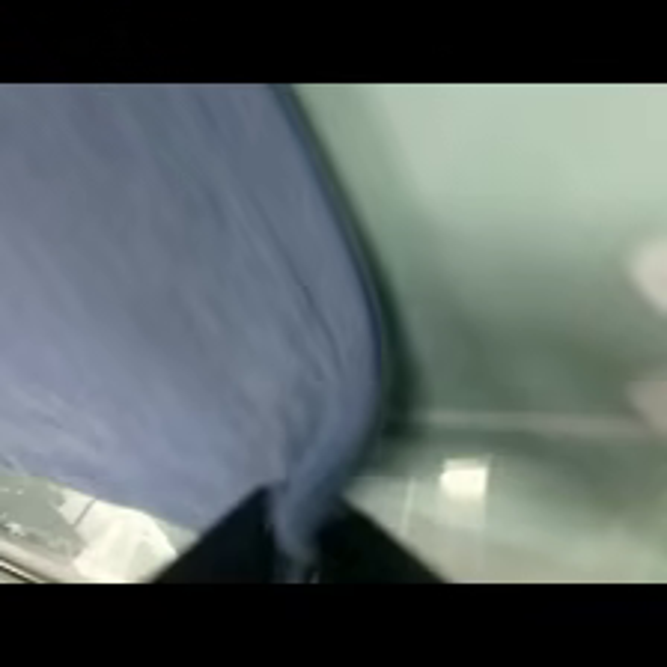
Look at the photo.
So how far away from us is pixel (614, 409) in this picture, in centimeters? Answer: 12.3 cm
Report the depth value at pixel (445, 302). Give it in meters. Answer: 0.125 m
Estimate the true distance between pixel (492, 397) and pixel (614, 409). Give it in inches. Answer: 0.9 in
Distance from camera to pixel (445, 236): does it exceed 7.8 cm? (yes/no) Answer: yes
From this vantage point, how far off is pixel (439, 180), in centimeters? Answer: 10.7 cm
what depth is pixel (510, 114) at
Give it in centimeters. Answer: 9.4 cm
